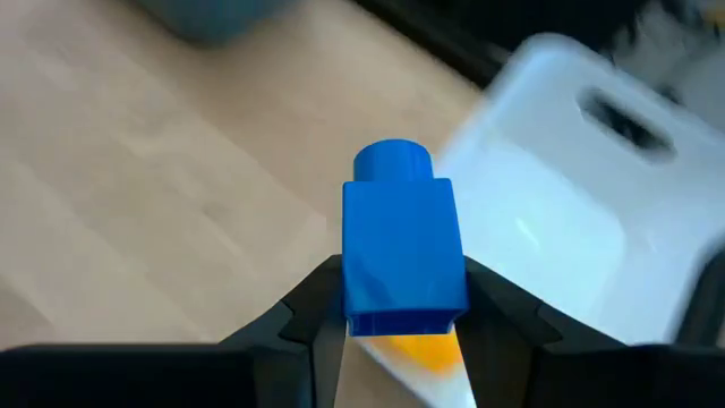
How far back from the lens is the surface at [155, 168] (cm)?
Approximately 23.6 centimeters.

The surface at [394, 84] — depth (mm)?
Approximately 285 millimeters.

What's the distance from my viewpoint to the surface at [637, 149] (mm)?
Approximately 219 millimeters.

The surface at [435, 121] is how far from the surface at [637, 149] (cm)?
Approximately 12.8 centimeters.

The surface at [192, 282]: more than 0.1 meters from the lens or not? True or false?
True.

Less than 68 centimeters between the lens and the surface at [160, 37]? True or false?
True.

